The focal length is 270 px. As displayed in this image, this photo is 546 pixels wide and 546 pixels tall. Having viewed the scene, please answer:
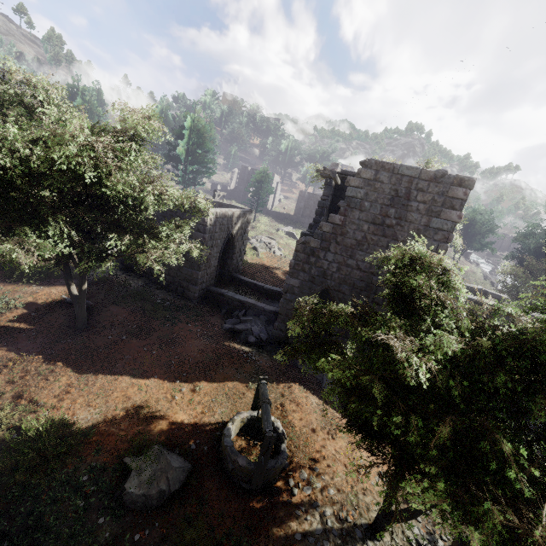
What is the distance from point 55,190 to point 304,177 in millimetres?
70103

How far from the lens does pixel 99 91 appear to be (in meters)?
55.1

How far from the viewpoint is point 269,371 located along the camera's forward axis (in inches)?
463

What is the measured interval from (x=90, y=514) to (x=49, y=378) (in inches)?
169

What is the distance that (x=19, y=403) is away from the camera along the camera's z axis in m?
7.73

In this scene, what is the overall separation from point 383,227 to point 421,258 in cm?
686

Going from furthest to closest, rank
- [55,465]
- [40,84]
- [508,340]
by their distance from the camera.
[40,84] → [55,465] → [508,340]

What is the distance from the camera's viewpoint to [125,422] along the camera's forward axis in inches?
313

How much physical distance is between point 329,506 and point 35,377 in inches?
375

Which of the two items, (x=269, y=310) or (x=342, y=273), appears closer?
(x=342, y=273)

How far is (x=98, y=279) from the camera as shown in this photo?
14.1 metres

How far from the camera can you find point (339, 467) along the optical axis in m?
8.30

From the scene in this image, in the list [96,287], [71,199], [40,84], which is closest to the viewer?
[40,84]

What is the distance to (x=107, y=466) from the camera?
22.9ft

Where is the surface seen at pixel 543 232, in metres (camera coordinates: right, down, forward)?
(24.93, -3.74, 25.20)

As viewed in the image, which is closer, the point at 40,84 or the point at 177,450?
the point at 177,450

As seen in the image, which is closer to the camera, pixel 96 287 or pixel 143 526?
pixel 143 526

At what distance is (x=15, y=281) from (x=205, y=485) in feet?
44.6

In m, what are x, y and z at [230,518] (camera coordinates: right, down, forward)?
(-1.05, 6.11, 6.80)

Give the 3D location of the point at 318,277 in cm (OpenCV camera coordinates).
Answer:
(213, 22, 1276)

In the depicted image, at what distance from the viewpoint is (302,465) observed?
323 inches

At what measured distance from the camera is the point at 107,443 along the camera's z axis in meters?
7.39

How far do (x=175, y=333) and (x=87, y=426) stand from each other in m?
4.88
